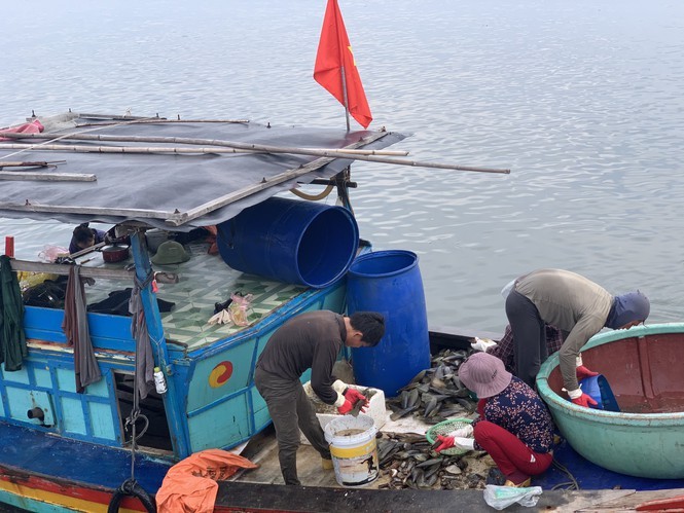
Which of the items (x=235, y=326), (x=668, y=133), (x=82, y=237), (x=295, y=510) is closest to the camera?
(x=295, y=510)

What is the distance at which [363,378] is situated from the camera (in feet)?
22.9

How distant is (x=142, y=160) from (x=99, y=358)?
5.67ft

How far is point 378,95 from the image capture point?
91.2 feet

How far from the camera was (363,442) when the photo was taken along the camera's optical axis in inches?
219

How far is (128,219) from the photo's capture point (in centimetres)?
527

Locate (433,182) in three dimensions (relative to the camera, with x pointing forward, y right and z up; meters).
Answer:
(18.38, 2.14, 1.73)

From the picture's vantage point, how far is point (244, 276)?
7129mm

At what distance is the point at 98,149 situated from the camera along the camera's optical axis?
6.86 metres

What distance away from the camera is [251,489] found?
542 centimetres

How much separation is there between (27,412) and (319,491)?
2861 mm

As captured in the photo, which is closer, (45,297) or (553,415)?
(553,415)

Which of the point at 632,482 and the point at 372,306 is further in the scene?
the point at 372,306

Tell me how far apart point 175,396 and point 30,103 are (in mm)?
27458

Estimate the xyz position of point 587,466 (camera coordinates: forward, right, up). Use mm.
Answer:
(5516, 1725, -1472)

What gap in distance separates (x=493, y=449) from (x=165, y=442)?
9.13 feet

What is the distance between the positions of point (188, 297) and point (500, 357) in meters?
2.69

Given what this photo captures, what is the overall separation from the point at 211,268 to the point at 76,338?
5.68 ft

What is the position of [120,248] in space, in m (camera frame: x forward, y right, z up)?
(7.45, -2.10, 0.08)

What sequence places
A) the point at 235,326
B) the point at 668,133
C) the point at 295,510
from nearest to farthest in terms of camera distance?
the point at 295,510 → the point at 235,326 → the point at 668,133

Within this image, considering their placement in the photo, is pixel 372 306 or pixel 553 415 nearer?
pixel 553 415

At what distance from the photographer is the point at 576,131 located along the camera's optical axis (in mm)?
21438

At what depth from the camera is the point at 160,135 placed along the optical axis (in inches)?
307
